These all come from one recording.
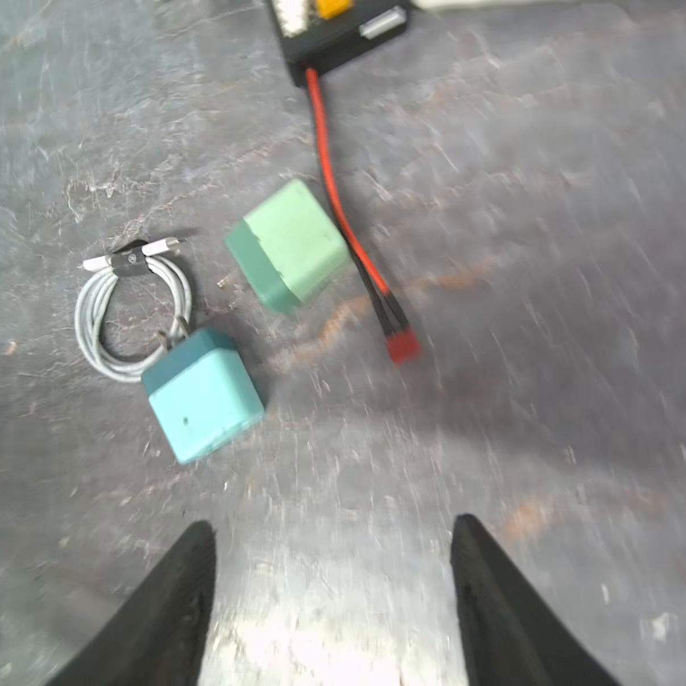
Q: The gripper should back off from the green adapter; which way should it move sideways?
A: right
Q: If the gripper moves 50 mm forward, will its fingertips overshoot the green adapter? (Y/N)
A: N
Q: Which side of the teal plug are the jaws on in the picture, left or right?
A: right
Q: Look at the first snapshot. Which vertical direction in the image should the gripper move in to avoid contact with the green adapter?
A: down
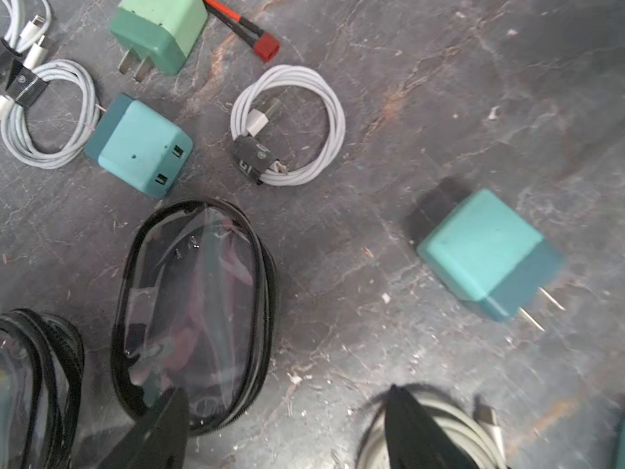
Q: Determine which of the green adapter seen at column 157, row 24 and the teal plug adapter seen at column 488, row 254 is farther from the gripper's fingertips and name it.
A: the green adapter
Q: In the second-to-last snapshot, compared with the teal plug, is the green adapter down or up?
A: up
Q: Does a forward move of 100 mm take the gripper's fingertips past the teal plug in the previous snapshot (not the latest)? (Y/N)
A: Y
